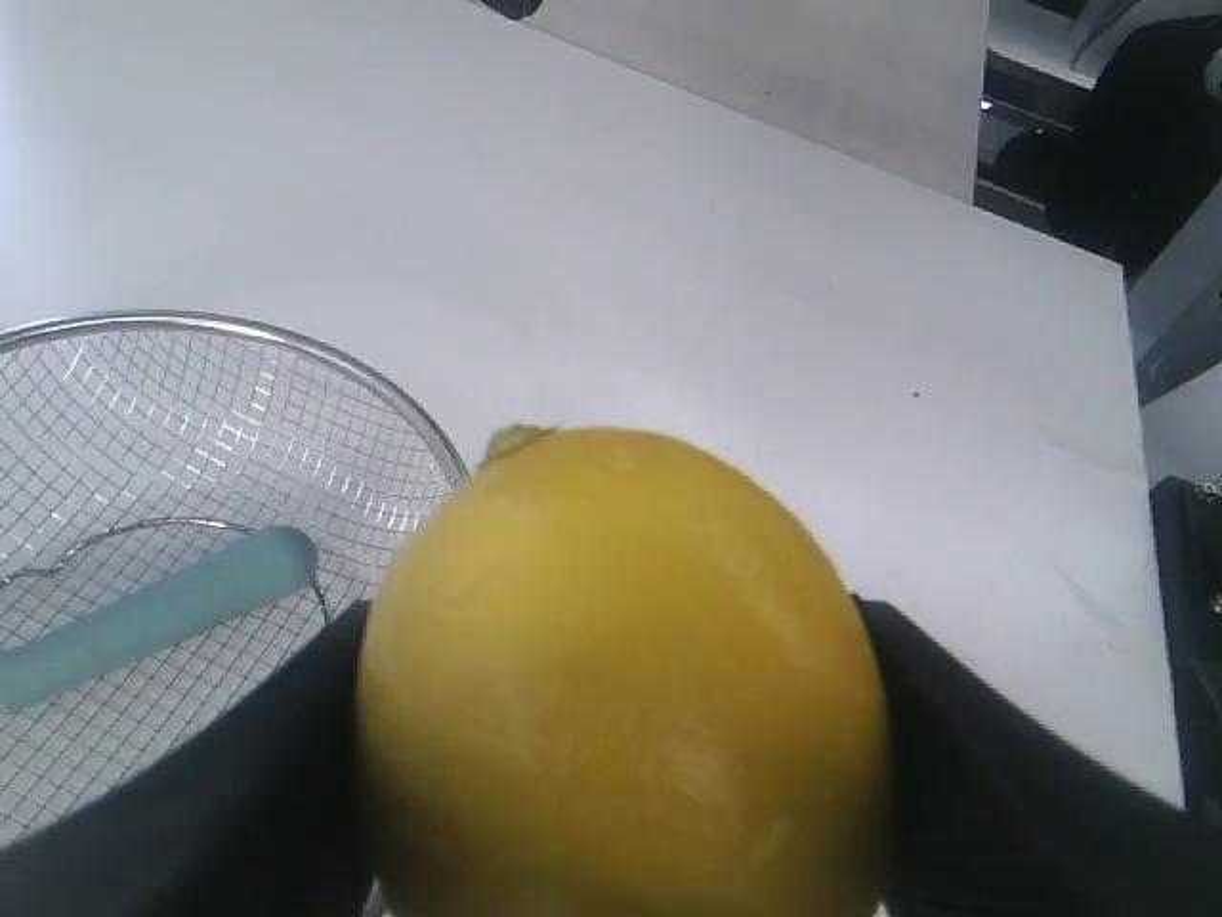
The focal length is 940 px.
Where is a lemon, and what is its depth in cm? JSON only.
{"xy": [621, 696], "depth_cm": 8.2}
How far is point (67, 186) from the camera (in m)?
0.427
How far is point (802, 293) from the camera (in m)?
0.504
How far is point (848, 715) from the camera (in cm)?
9.0
